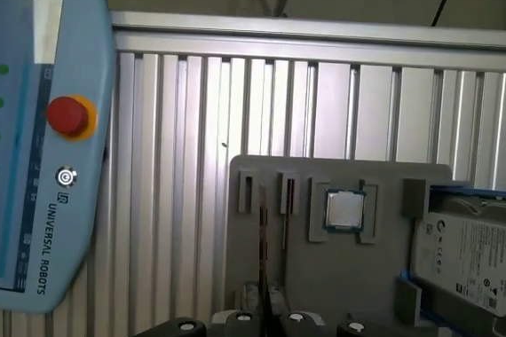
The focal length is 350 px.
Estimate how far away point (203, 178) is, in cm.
32.7
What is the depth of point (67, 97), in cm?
26.7
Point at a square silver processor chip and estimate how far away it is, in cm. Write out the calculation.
Pixel: (345, 205)
Endpoints: (343, 229), (346, 191)
Span in the image = √((346 − 343)² + (229 − 191)²) = 38 px
Physical span ≈ 3.4 cm
Depth = focal length × physical span ÷ span in the image = 350 × 3.4 ÷ 38 = 31.3 cm
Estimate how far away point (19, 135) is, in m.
0.290
